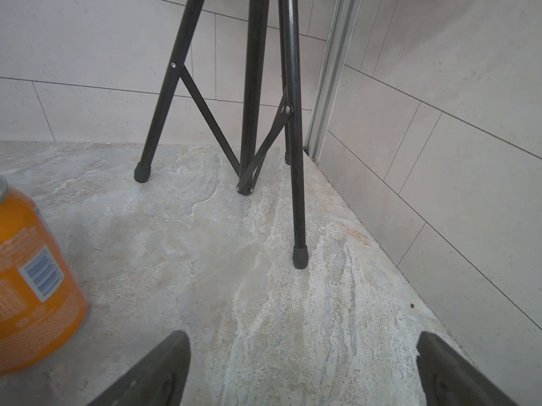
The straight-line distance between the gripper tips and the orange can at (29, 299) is 17.1 centimetres.
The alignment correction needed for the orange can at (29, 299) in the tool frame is 16.4 centimetres to the left and 2.1 centimetres down.
